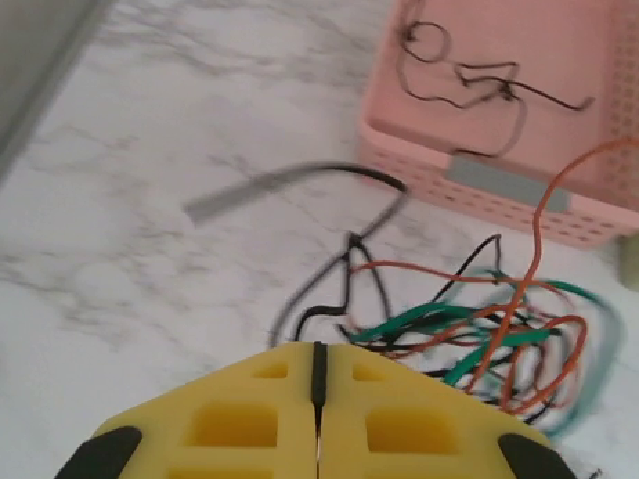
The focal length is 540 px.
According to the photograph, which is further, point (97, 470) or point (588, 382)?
point (588, 382)

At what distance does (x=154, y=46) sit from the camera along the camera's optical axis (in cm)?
45.9

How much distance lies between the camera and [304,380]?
0.259 feet

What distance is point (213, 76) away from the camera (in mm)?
453

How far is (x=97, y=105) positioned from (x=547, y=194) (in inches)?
13.73

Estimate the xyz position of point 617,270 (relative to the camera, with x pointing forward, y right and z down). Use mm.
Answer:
(416, 230, 24)

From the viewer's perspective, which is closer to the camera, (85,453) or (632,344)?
(85,453)

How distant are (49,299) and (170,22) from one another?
0.260m

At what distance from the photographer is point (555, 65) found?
479 mm

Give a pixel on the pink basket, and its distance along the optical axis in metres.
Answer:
[526,187], 0.342 metres

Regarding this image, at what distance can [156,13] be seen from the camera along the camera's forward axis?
18.63 inches

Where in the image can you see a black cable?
(505,89)

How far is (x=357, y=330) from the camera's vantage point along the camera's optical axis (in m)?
0.385

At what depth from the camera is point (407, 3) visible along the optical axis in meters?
0.482

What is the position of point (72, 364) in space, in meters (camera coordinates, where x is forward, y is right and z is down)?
(0.362, -0.165, 0.083)

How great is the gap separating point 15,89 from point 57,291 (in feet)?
0.636

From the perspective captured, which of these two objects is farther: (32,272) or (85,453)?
(32,272)

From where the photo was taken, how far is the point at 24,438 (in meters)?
0.344

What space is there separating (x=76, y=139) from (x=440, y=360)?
1.064 ft
